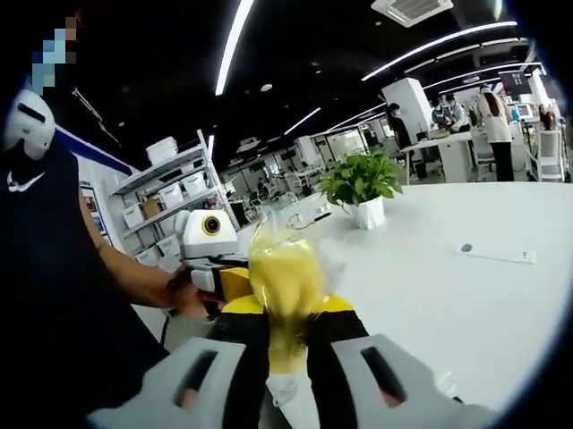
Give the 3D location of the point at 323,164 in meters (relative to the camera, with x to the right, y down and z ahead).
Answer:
(1.114, -1.451, 5.689)

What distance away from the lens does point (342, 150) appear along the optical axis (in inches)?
208.19

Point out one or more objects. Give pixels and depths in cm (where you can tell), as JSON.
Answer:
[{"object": "smooth white table", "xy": [465, 295]}, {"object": "yellow silicone block", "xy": [286, 284], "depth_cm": 9.5}]

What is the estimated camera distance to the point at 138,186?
2.13 metres

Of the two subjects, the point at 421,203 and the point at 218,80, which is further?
the point at 218,80

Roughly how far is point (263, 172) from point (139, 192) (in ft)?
11.99

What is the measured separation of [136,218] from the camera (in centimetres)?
180.5

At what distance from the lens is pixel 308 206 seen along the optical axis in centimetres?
157.4

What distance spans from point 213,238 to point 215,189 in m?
2.00

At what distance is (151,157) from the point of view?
1948 mm

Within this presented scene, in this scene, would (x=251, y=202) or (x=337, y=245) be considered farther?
(x=251, y=202)

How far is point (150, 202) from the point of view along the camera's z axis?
6.220 ft

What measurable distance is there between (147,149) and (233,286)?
273.0 cm

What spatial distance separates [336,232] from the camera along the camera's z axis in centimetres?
88.7

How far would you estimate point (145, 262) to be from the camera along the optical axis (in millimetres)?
1812

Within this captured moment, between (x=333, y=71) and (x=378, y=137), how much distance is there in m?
2.68

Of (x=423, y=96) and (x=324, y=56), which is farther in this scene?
(x=423, y=96)

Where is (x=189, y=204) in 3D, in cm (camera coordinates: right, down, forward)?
(-121.3, -8.8, 210.3)
